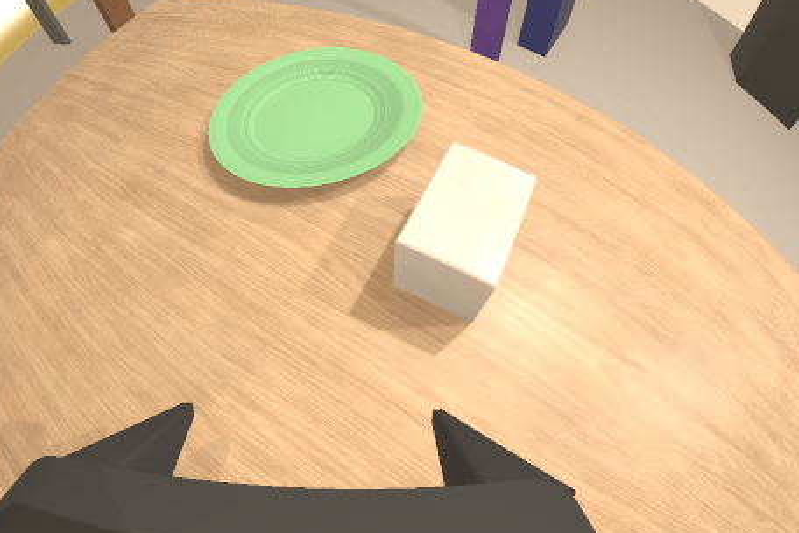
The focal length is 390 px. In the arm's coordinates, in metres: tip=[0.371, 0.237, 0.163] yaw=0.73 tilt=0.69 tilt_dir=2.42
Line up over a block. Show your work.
Block: pixel (461, 232)
Going straight down, the gripper lands at: (343, 428)
Offset right in the picture ~ 0.062 m
Offset up in the picture ~ 0.091 m
Picture right, in the arm's axes = (cos(yaw), sin(yaw)) = (cos(0.73), sin(0.73)) = (0.745, 0.667)
Picture up, in the arm's axes = (-sin(yaw), cos(yaw)) = (-0.667, 0.745)
Move = offset right * picture right + offset up * picture up = 0.062 * (0.745, 0.667) + 0.091 * (-0.667, 0.745) = (-0.015, 0.109) m
Target = tip + move = (0.371, 0.237) + (-0.015, 0.109) = (0.356, 0.346) m
Distance to move = sqrt((-0.015)**2 + 0.109**2) = 0.110 m
Lined up already (within 0.02 m)? 0.110 >= 0.02, so no
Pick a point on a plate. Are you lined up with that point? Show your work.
Plate: pixel (314, 118)
Going straight down, the gripper lands at: (343, 428)
Offset right in the picture ~ -0.027 m
Offset up in the picture ~ 0.235 m
Picture right, in the arm's axes = (cos(yaw), sin(yaw)) = (cos(0.73), sin(0.73)) = (0.745, 0.667)
Picture up, in the arm's axes = (-sin(yaw), cos(yaw)) = (-0.667, 0.745)
Move = offset right * picture right + offset up * picture up = -0.027 * (0.745, 0.667) + 0.235 * (-0.667, 0.745) = (-0.177, 0.157) m
Target = tip + move = (0.371, 0.237) + (-0.177, 0.157) = (0.194, 0.394) m
Distance to move = sqrt((-0.177)**2 + 0.157**2) = 0.237 m
Lined up (within 0.02 m)? 0.237 >= 0.02, so no
